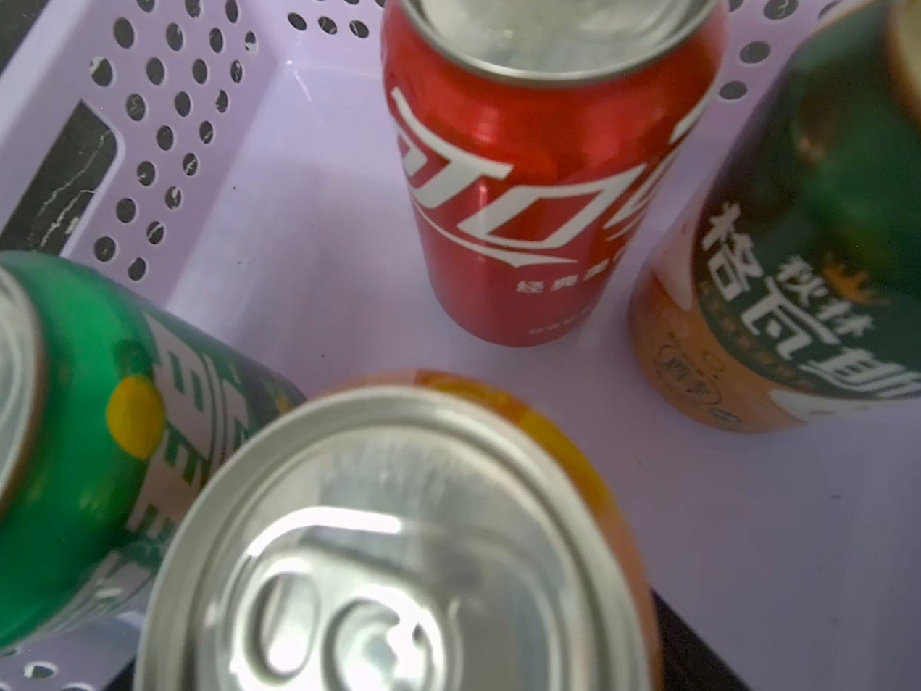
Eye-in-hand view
**To increase the gap between the green can located at [0, 424] and the red can located at [556, 19] by moving only the green can located at [0, 424], do I sweep it right or left in the image? Return JSON.**
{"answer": "left"}

**To nest the green can located at [0, 424] onto the red can located at [556, 19], which horizontal direction must the green can located at [0, 424] move as the camera sees it: right or left? Return JSON.**
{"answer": "right"}

**Splitting the image down the middle and listing items per half, on which half's list, right or left, does the lilac basket located at [898, 557] appear? Return JSON.**
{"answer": "right"}

